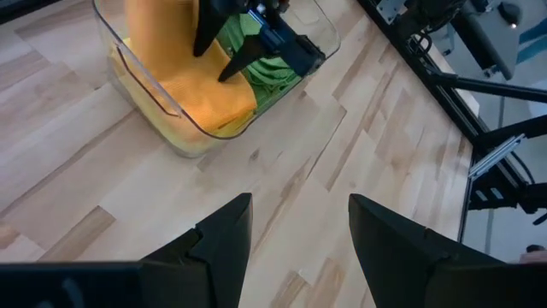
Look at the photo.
Follow the gripper's pointing line: does it get within 33 millimetres of the yellow towel @ (x=217, y=103)?
(1) No (2) Yes
=> 1
Which horizontal and vertical shift centers the end effector on the green towel @ (x=272, y=78)?
(1) left 16 millimetres and up 30 millimetres (2) left 16 millimetres and down 30 millimetres
=> 1
How much approach distance remains between the fingertips and the green towel @ (x=272, y=78)?
(1) 496 millimetres (2) 252 millimetres
=> 2
